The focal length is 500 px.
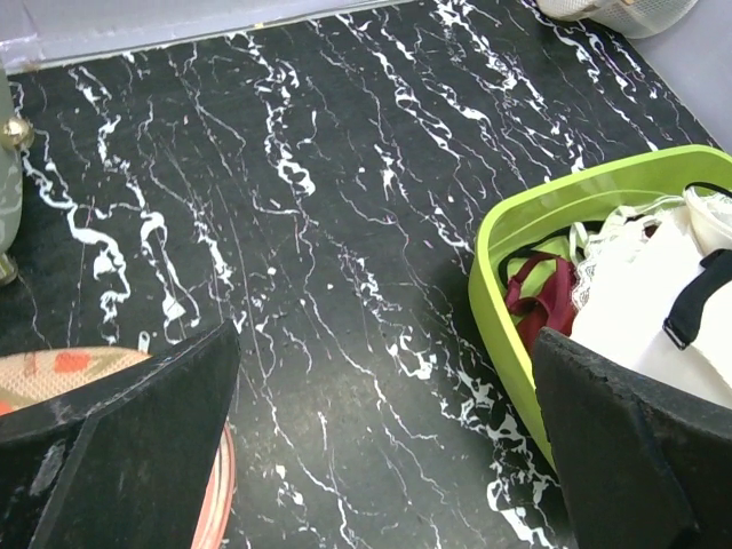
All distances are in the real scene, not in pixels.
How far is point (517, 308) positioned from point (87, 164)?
37.2 cm

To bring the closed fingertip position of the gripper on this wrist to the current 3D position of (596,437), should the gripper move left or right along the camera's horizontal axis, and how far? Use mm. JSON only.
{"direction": "right", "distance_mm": 42}

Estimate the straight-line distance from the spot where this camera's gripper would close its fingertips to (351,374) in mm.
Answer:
242

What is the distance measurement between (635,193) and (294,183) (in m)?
0.339

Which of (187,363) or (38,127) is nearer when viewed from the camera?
(187,363)

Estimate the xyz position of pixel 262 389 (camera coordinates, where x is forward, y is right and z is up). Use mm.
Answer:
(364, -75, -84)

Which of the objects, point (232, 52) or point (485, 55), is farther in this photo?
point (485, 55)

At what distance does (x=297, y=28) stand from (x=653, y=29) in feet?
1.596

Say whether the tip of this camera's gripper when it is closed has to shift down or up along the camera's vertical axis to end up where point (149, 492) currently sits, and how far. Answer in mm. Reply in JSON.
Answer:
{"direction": "down", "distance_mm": 23}

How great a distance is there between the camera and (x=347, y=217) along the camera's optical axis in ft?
1.454

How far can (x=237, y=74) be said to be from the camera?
484 millimetres

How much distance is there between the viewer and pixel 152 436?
99 mm

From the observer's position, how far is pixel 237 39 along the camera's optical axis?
50.4 cm

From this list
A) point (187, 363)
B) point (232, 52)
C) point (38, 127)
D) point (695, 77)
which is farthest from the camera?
point (695, 77)

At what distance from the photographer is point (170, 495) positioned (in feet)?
0.352

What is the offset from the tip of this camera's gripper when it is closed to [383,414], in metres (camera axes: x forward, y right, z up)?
(0.227, 0.009, -0.087)

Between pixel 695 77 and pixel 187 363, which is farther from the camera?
pixel 695 77

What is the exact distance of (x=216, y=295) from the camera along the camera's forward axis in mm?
387

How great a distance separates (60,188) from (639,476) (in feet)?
1.432

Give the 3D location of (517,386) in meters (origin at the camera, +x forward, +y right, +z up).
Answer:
(0.353, 0.110, -0.081)

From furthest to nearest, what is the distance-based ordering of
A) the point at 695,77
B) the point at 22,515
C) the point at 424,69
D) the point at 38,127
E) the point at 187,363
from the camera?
the point at 695,77 → the point at 424,69 → the point at 38,127 → the point at 187,363 → the point at 22,515

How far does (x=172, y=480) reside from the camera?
0.354 ft

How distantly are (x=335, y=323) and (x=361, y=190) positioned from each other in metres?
0.133

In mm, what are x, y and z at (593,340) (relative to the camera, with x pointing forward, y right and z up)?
(367, 173, -50)

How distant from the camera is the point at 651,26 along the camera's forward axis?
2.124 feet

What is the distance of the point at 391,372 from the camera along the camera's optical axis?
1.284ft

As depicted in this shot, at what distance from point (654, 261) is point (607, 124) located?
0.862ft
